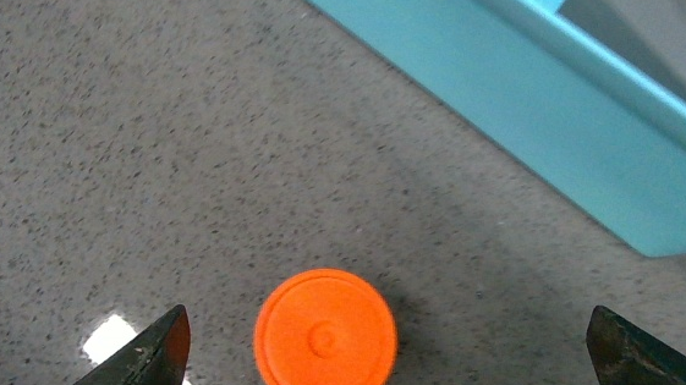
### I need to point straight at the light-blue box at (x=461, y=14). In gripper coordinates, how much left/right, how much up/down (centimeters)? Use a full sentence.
The sideways and vertical offset from the gripper's axis to the light-blue box at (x=461, y=14) is 4.2 cm to the right and 4.0 cm up.

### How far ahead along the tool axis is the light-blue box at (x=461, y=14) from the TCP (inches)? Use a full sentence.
In the gripper's forward direction, the gap from the tips to the light-blue box at (x=461, y=14) measures 5.3 in.

